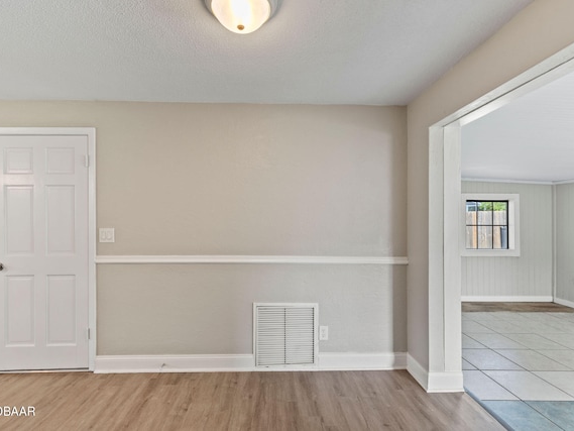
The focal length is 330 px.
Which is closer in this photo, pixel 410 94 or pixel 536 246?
pixel 410 94

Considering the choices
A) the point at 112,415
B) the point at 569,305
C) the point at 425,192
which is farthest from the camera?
the point at 569,305

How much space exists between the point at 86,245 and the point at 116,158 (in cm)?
80

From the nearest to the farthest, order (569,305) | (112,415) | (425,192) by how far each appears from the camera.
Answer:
(112,415), (425,192), (569,305)

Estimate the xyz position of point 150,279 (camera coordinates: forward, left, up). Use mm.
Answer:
(2834, 1203, -560)

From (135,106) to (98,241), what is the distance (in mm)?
1232

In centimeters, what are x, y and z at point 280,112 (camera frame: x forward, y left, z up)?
(292, 6, 92)

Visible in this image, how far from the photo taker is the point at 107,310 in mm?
2798

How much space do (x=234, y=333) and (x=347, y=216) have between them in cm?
145

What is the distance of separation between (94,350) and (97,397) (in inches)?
19.4

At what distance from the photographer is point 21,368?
273 cm

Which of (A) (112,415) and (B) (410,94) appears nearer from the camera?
(A) (112,415)

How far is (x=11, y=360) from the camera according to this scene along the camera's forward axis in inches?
107

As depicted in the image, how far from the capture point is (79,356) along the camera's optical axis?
2774mm

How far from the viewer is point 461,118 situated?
7.87 ft

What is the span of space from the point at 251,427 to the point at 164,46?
95.5 inches

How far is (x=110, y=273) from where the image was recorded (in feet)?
9.20

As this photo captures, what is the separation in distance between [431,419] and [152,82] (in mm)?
3102

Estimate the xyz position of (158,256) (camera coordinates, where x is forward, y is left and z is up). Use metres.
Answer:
(2.83, 1.13, -0.36)

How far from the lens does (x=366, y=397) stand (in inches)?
98.0

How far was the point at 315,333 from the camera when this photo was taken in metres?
2.90

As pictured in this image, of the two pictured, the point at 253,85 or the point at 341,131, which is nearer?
the point at 253,85

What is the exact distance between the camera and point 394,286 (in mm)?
2994
